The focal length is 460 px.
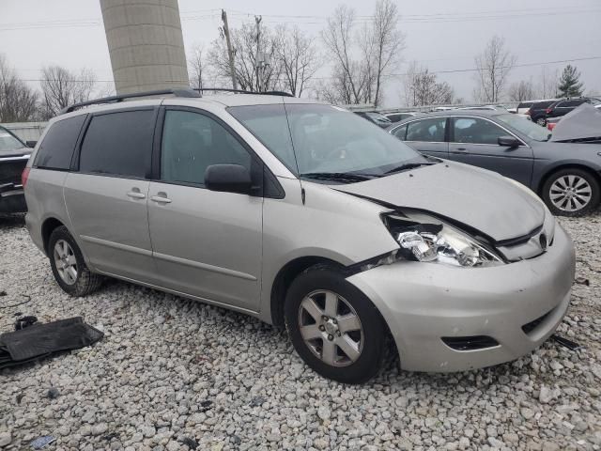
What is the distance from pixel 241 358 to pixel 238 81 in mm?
47673

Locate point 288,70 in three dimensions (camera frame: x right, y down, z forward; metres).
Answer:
(-1.35, -17.79, 53.44)

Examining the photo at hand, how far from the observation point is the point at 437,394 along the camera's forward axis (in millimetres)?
2682

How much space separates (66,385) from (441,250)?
8.32 ft

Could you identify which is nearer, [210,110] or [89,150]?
[210,110]

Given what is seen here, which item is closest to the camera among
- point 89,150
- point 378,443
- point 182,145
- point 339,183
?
point 378,443

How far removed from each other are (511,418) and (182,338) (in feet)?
7.59

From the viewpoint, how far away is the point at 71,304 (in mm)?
4406

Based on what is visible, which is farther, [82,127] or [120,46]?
[120,46]

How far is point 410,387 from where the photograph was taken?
9.04 feet

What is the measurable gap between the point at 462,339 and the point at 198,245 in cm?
183

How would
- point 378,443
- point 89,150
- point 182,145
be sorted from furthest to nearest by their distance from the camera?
point 89,150, point 182,145, point 378,443

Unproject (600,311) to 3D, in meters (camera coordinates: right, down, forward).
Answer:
(2.22, 0.63, 3.43)

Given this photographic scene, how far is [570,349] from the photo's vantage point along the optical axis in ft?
9.66

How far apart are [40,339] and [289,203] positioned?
2.34 metres

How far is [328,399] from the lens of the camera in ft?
8.85

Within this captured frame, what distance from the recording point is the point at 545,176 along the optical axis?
6570 mm

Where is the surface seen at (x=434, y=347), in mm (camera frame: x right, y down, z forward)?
(695, 632, 2410)

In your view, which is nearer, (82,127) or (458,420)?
(458,420)

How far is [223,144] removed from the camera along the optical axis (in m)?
3.22

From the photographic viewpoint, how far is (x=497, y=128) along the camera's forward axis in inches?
272

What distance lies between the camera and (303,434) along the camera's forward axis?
246 cm

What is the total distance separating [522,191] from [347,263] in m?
1.60
